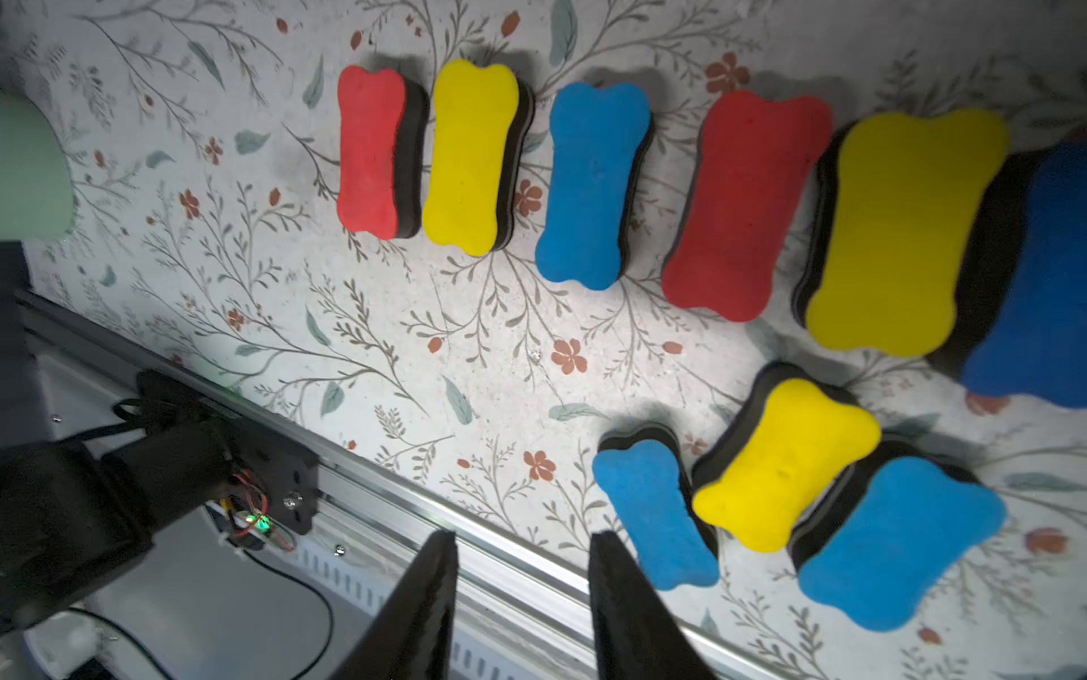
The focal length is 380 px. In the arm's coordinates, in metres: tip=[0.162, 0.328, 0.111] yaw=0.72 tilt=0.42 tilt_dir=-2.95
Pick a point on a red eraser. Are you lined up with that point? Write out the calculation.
Red eraser: pixel (764, 143)
Where the gripper would land: (605, 391)
Offset right in the image ~ 0.050 m
Offset up in the image ~ 0.098 m
Image right, in the arm's axes = (cos(yaw), sin(yaw)) = (cos(0.72), sin(0.72)) = (0.752, 0.659)
Image up, in the arm's axes = (-sin(yaw), cos(yaw)) = (-0.659, 0.752)
Move = offset right * image right + offset up * image up = 0.050 * (0.752, 0.659) + 0.098 * (-0.659, 0.752) = (-0.027, 0.107) m
Goal = tip + move = (0.162, 0.328) + (-0.027, 0.107) = (0.135, 0.435) m
Length of the move = sqrt((-0.027)**2 + 0.107**2) = 0.110 m
Lined up (within 0.02 m)? 0.110 >= 0.02, so no
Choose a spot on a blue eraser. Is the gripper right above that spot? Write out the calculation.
Blue eraser: pixel (598, 119)
Where the gripper would land: (605, 391)
Offset right in the image ~ -0.005 m
Offset up in the image ~ 0.110 m
Image right, in the arm's axes = (cos(yaw), sin(yaw)) = (cos(0.72), sin(0.72)) = (0.752, 0.659)
Image up, in the arm's axes = (-sin(yaw), cos(yaw)) = (-0.659, 0.752)
Move = offset right * image right + offset up * image up = -0.005 * (0.752, 0.659) + 0.110 * (-0.659, 0.752) = (-0.076, 0.079) m
Goal = tip + move = (0.162, 0.328) + (-0.076, 0.079) = (0.086, 0.407) m
Length of the move = sqrt((-0.076)**2 + 0.079**2) = 0.110 m
Lined up (within 0.02 m)? 0.110 >= 0.02, so no
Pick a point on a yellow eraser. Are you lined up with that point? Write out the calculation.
Yellow eraser: pixel (919, 168)
Where the gripper would land: (605, 391)
Offset right in the image ~ 0.093 m
Offset up in the image ~ 0.090 m
Image right, in the arm's axes = (cos(yaw), sin(yaw)) = (cos(0.72), sin(0.72)) = (0.752, 0.659)
Image up, in the arm's axes = (-sin(yaw), cos(yaw)) = (-0.659, 0.752)
Move = offset right * image right + offset up * image up = 0.093 * (0.752, 0.659) + 0.090 * (-0.659, 0.752) = (0.011, 0.129) m
Goal = tip + move = (0.162, 0.328) + (0.011, 0.129) = (0.173, 0.457) m
Length of the move = sqrt(0.011**2 + 0.129**2) = 0.129 m
Lined up (within 0.02 m)? 0.129 >= 0.02, so no
